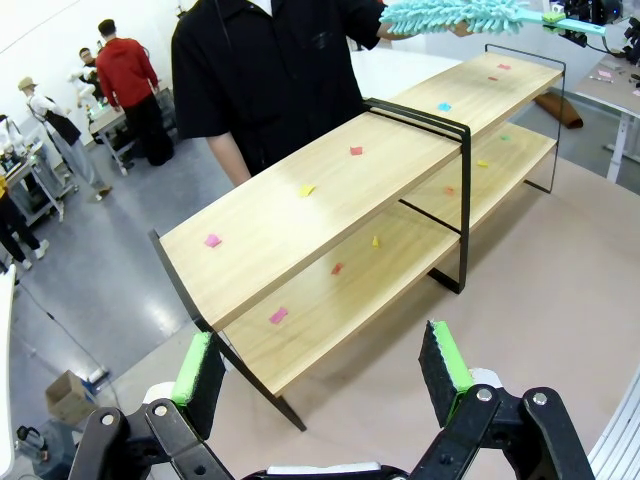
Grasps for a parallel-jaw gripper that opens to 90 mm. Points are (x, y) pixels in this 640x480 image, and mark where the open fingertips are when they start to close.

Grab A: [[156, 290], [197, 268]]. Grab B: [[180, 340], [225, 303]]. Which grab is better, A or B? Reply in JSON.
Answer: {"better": "A", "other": "off_balance"}

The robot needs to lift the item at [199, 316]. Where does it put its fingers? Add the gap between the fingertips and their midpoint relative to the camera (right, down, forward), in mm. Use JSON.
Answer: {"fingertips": [[165, 289], [188, 272]], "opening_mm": 33, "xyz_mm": [-162, 41, 391]}

